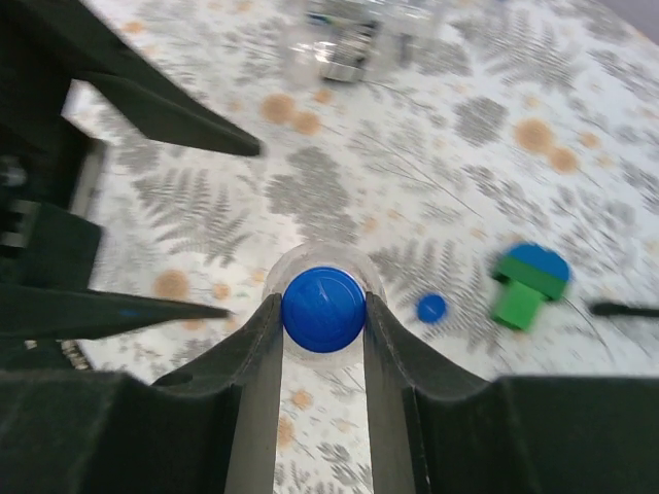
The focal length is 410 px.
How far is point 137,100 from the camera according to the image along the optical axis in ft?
0.62

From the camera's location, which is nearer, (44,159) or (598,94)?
(44,159)

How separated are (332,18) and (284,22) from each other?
8.2cm

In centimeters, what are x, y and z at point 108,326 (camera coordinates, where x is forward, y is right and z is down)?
(17.2, -9.5, 3.2)

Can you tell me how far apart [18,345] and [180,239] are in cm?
21.5

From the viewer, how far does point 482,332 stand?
1.305 feet

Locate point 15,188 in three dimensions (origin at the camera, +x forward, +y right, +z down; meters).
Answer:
(0.173, -0.136, -0.027)

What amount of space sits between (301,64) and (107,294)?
36.6 centimetres

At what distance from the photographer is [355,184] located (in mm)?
444

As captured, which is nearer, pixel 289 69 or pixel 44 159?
pixel 44 159

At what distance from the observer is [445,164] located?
0.44 m

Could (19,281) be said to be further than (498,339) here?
No

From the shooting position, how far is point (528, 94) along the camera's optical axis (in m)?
0.45

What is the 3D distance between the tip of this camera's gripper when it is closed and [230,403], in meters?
0.09

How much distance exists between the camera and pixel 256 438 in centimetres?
7.7

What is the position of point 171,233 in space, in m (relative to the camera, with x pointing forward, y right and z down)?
(0.451, -0.177, -0.021)

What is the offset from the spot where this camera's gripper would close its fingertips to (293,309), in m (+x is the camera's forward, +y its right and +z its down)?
(-0.011, -0.011, 0.001)

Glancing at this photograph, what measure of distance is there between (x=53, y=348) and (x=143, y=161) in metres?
0.23

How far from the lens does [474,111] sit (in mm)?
451

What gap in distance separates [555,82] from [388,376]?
494 millimetres

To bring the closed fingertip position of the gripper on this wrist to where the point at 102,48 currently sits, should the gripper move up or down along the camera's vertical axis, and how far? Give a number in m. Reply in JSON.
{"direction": "up", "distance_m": 0.104}

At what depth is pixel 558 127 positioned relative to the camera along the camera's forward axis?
0.44 meters

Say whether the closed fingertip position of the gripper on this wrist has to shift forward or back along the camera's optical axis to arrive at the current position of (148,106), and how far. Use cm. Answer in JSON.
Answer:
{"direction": "forward", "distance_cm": 4.3}

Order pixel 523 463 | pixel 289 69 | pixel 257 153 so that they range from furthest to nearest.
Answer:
1. pixel 289 69
2. pixel 257 153
3. pixel 523 463

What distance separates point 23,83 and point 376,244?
324 millimetres

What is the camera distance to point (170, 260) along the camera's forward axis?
44.4 centimetres

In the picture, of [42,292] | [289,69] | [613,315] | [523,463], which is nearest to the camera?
[523,463]
